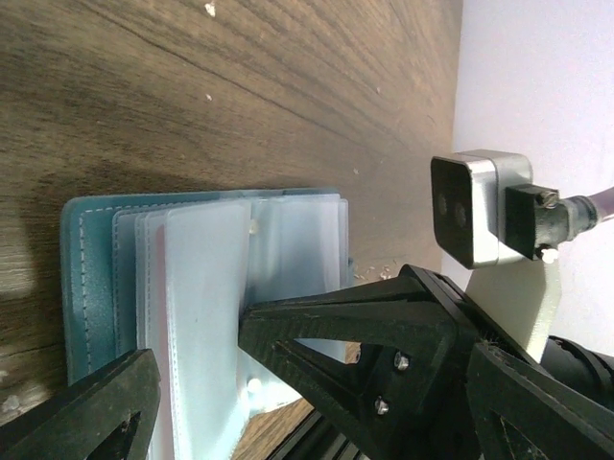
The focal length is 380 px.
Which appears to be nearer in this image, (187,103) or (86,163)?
(86,163)

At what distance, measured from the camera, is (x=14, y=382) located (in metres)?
0.087

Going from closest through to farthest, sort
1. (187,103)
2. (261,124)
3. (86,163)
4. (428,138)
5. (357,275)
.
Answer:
(86,163)
(187,103)
(261,124)
(357,275)
(428,138)

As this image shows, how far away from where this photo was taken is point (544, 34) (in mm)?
651

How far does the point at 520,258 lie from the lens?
0.452 feet

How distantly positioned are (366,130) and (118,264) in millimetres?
224

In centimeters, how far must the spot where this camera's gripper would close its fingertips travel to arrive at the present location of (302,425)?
16.1

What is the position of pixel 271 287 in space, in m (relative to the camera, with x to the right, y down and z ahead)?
(-0.018, 0.024, 0.167)

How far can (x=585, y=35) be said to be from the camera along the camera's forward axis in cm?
62.5

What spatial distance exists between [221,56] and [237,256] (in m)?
0.075

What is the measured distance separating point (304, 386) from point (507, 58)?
2.440 feet

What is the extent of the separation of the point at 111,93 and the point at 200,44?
41 mm

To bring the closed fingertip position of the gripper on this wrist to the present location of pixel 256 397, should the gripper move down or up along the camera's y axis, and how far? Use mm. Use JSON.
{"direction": "down", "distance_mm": 37}

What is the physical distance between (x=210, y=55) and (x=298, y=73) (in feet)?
0.213

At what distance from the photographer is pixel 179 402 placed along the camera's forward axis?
11.3cm

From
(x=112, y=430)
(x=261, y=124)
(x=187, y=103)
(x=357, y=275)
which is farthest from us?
(x=357, y=275)

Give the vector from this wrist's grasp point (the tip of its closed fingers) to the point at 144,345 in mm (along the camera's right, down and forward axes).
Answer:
(-46, -4, 7)

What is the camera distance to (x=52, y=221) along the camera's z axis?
0.092 metres

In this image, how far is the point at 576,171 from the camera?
2.096 feet

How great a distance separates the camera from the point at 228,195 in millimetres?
148

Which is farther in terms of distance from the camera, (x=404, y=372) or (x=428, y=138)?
(x=428, y=138)

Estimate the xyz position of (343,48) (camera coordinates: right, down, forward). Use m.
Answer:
(0.021, -0.116, 0.235)

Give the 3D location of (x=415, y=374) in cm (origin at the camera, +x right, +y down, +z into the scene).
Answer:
(3.8, 5.1, 13.4)

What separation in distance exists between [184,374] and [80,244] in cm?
4.9

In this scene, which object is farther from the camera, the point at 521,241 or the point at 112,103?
the point at 521,241

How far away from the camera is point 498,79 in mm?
685

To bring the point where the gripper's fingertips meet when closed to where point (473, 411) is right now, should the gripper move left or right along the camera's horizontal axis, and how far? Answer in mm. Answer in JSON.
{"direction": "right", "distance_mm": 39}
